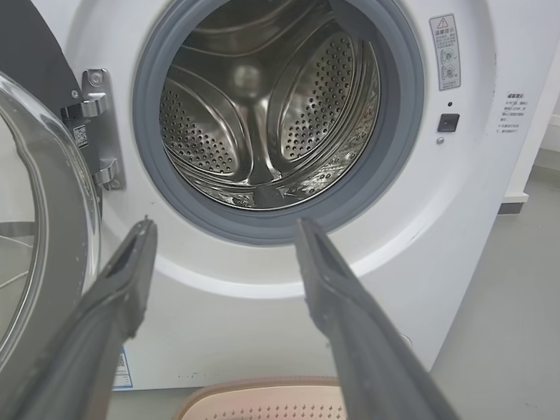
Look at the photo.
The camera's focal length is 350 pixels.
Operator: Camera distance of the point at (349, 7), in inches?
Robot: 15.1 in
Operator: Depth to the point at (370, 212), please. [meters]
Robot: 0.505 m
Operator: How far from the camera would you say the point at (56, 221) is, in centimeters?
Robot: 26.8 cm
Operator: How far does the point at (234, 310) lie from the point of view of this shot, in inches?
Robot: 20.6 in
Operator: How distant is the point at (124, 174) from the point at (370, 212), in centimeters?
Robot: 33.3 cm
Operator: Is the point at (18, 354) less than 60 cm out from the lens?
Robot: yes
